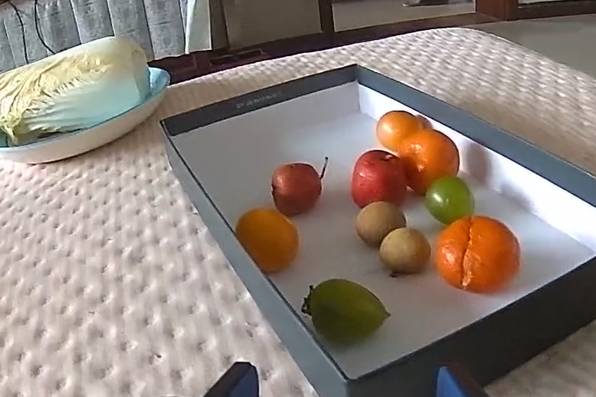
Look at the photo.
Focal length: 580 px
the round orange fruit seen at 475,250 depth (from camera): 0.262 m.
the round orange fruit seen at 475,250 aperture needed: 0.041 m.
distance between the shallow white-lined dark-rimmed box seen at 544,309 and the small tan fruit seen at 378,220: 0.112 m.
